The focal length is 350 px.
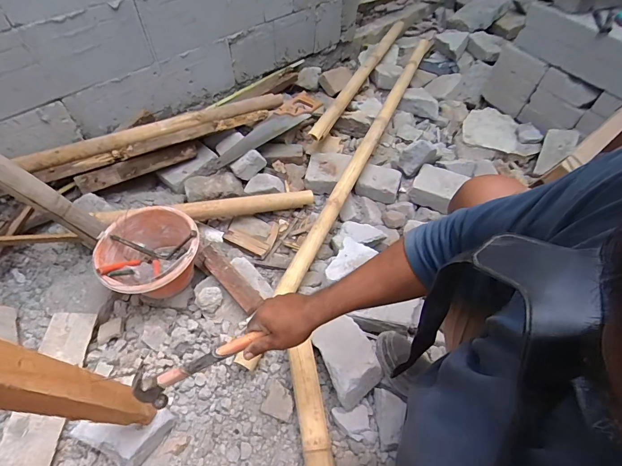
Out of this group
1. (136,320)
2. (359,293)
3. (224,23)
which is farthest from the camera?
(224,23)

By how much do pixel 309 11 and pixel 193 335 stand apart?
52.41 inches

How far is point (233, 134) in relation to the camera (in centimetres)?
134.1

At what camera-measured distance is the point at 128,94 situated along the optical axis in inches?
46.35

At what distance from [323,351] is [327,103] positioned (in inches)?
44.92

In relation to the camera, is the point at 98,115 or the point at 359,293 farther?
the point at 98,115

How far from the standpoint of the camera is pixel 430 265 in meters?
0.476

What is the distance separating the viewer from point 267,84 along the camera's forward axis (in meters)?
1.439

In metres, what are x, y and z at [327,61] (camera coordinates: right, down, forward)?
(0.080, -0.815, 1.677)

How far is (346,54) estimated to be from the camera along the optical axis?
1729mm

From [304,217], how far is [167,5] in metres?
0.797

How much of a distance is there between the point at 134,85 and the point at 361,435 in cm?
122.6

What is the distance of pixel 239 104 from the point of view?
52.35 inches

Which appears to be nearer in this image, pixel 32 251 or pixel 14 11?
pixel 14 11

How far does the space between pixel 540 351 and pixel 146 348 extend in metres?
0.925

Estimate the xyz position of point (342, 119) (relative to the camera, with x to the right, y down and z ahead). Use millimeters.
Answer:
(122, -446, 1384)

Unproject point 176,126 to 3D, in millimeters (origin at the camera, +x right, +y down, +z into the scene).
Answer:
(-459, -363, 1202)

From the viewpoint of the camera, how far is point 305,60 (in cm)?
158.4

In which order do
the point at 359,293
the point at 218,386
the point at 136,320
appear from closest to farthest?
the point at 359,293
the point at 218,386
the point at 136,320

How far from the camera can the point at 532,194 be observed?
0.364 metres

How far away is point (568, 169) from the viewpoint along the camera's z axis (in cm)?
72.3

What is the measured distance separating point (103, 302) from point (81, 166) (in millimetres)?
428

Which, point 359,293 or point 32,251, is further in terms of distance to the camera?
point 32,251
